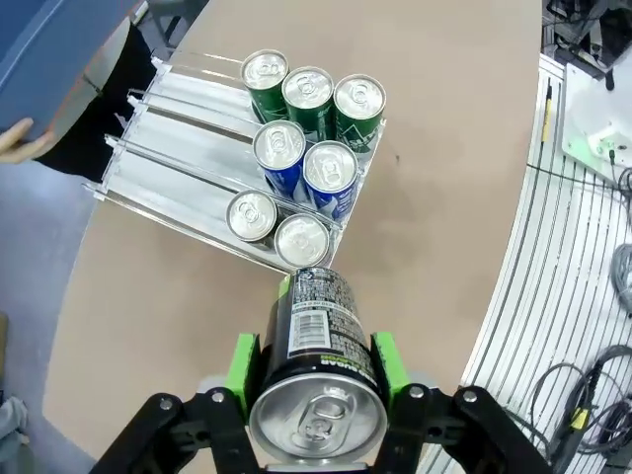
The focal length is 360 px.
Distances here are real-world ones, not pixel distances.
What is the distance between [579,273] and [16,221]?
93.20 inches

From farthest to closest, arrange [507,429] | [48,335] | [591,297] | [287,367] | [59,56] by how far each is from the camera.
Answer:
[48,335] → [591,297] → [59,56] → [287,367] → [507,429]

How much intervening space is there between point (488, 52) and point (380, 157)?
28.1cm

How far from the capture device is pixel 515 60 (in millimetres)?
482

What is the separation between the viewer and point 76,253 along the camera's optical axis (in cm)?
141.2

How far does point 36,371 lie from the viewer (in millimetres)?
1330

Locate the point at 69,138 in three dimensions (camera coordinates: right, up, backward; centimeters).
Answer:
(-47.2, 19.3, -54.3)

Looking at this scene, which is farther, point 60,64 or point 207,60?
point 207,60

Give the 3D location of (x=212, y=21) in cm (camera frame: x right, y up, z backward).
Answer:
(-18.3, 38.2, -52.2)

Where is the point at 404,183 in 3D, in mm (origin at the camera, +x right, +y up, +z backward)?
(117, 76, -464)

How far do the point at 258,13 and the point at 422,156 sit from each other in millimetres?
370

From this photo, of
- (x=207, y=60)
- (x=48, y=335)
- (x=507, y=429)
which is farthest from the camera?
(x=48, y=335)

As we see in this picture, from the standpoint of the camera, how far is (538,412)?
52.4 centimetres

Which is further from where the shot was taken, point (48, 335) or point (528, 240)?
point (48, 335)

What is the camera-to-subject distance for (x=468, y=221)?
45.3 cm

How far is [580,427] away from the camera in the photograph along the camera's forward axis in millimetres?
472

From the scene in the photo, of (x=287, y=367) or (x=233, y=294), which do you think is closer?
(x=287, y=367)

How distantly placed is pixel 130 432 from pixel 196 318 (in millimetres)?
393

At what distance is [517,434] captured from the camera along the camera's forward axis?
7.8cm

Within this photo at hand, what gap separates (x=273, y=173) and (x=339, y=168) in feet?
0.210

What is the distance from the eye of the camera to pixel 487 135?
467 millimetres

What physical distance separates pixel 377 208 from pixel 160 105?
1.212ft

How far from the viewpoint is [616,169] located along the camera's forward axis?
0.557 meters
